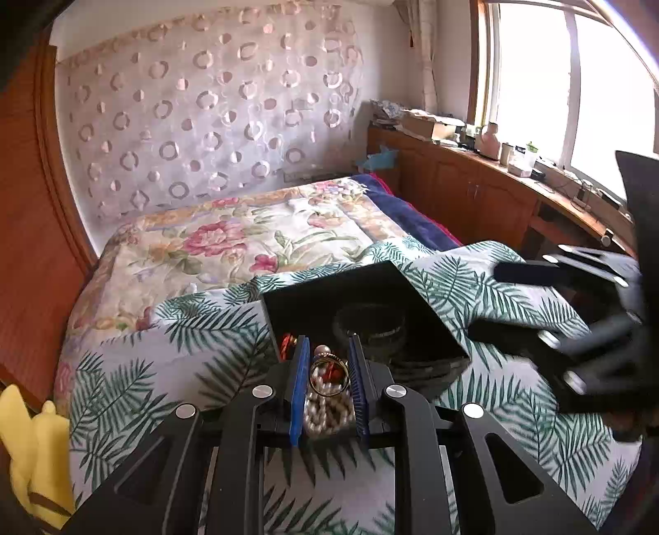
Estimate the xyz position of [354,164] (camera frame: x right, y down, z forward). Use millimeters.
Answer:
(203, -918, 1873)

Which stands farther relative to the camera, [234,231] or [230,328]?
[234,231]

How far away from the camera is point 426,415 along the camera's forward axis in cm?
6.4

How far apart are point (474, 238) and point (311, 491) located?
5.028ft

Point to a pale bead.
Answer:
(322, 350)

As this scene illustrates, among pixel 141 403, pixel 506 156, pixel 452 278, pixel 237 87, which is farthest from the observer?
pixel 237 87

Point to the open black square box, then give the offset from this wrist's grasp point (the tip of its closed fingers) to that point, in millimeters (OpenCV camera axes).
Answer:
(428, 325), offset (82, 3, 65)

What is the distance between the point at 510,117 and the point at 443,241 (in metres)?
1.39

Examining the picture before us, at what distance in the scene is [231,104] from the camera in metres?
1.36

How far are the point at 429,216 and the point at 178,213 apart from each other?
154.8cm

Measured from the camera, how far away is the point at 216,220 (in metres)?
1.02

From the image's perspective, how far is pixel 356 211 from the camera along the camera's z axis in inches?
41.92

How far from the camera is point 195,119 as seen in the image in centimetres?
131.6

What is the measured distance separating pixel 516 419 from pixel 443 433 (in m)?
0.19

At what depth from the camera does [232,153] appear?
1603 millimetres

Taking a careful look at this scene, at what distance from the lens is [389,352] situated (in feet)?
0.65

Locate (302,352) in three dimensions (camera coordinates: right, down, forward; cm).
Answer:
(-1.2, 3.2, 10.6)

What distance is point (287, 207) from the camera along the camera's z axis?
3.620 ft

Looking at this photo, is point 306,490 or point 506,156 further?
point 506,156
